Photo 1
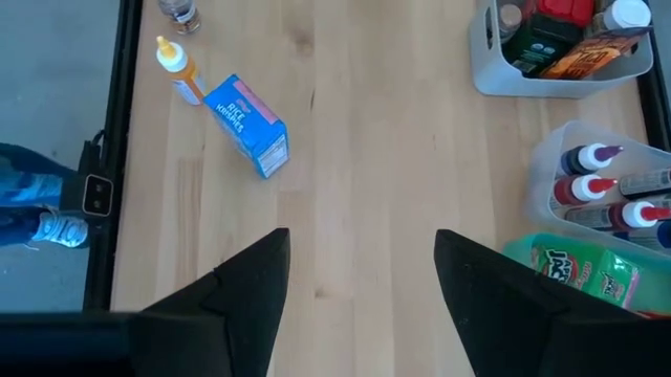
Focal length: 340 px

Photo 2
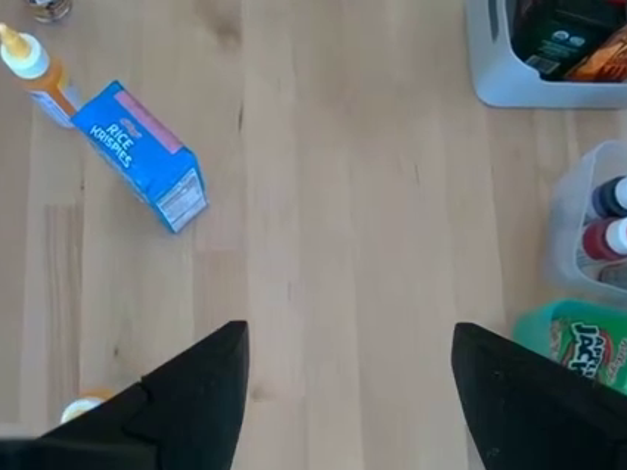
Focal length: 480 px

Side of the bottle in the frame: left.
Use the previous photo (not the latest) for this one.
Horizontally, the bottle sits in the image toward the left.
